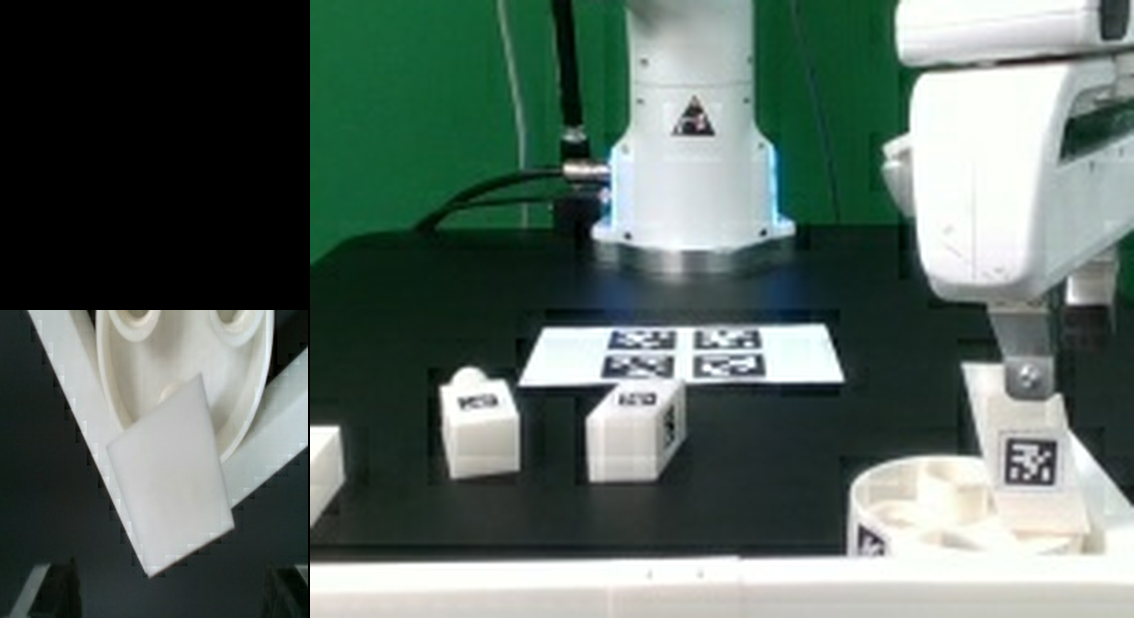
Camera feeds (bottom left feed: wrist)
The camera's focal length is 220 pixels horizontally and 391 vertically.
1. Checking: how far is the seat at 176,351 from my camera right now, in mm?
150mm.
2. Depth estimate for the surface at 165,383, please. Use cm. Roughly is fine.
Approximately 16cm.
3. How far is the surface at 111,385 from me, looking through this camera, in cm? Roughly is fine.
It's roughly 14cm from the lens.
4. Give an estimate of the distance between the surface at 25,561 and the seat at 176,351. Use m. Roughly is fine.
Roughly 0.17m in a straight line.
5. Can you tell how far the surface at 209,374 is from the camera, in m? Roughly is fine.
About 0.15m.
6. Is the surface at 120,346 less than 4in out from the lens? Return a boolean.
False
